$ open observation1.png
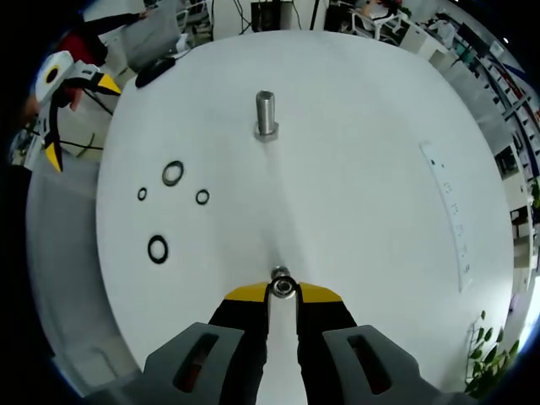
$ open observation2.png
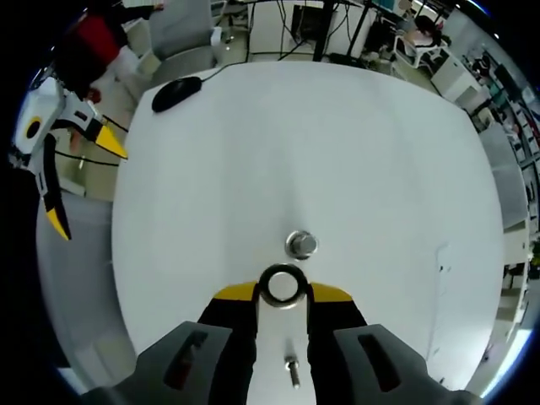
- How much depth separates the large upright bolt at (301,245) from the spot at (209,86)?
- 11.9 centimetres.
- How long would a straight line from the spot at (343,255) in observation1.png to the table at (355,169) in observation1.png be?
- 10.5 centimetres.
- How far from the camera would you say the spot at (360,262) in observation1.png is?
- 17.8 centimetres.
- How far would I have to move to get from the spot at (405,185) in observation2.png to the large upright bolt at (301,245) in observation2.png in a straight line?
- 22.3 centimetres.
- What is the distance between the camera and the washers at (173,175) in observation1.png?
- 19.8 centimetres.
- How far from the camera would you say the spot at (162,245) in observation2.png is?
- 20.9 centimetres.
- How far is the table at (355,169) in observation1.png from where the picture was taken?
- 20.6 centimetres.
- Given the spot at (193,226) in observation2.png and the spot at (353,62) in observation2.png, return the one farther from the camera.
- The spot at (353,62) in observation2.png.
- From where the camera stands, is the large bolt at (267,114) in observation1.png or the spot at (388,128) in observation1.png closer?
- The large bolt at (267,114) in observation1.png.
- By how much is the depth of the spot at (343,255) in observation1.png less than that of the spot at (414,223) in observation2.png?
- 4.8 centimetres.
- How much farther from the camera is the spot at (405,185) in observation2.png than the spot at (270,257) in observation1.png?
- 6.4 centimetres.
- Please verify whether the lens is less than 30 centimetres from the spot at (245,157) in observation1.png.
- Yes.
